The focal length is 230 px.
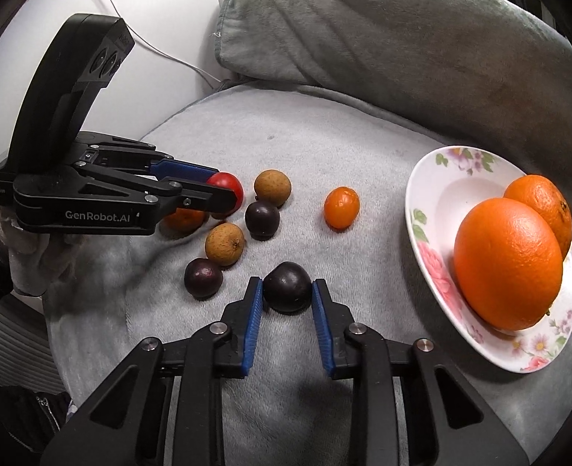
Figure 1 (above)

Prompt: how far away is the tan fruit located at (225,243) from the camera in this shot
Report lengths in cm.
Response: 13.4

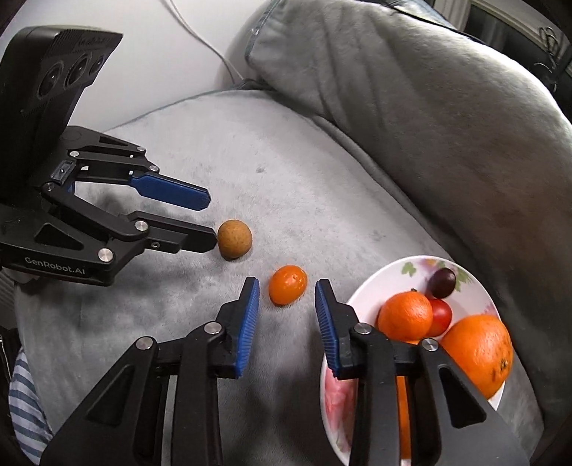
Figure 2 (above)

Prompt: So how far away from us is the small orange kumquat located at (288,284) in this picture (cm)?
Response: 14.6

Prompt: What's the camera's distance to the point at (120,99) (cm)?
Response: 23.9

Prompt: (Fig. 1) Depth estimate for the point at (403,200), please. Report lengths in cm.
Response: 15.5

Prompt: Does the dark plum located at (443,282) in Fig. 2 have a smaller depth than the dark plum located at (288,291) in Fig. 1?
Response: no

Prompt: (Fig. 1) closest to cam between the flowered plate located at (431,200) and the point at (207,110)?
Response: flowered plate located at (431,200)

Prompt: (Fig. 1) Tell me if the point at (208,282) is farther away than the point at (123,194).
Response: yes

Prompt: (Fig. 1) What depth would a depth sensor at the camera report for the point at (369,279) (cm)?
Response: 12.6

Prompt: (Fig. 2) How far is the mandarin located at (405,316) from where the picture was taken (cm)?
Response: 11.4

